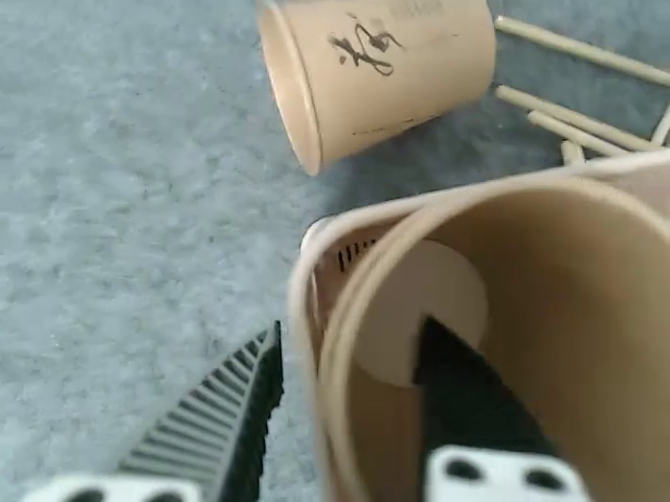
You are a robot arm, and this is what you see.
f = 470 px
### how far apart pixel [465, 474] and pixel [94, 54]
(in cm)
24.9

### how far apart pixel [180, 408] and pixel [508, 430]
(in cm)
6.2

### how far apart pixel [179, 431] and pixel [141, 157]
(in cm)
18.3

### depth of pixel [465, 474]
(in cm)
7.5

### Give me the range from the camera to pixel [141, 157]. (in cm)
23.8

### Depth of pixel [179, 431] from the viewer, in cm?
8.8

